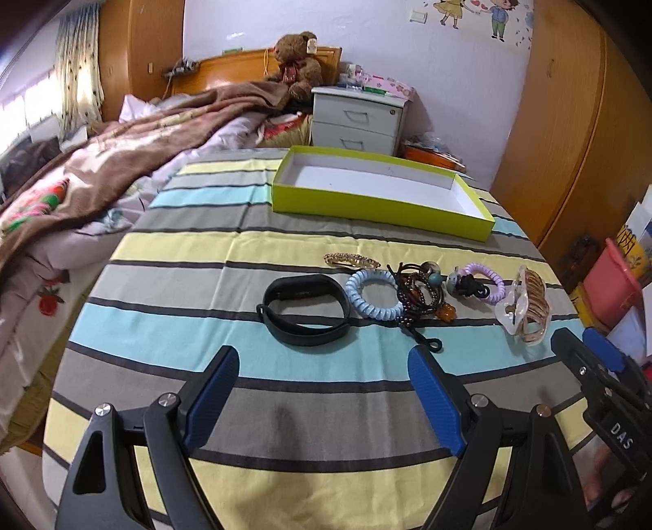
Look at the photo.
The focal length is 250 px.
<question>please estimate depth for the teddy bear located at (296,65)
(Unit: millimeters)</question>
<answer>Close to 899 mm.</answer>
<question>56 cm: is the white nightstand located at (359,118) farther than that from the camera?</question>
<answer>yes</answer>
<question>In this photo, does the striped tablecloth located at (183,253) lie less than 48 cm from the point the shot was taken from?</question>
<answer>yes</answer>
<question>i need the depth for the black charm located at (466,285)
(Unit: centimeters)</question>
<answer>Roughly 19.5 cm.</answer>
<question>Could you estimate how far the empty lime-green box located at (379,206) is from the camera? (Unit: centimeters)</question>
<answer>About 25.9 cm.</answer>
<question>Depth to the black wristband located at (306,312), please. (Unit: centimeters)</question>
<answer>Roughly 18.6 cm from the viewpoint.</answer>
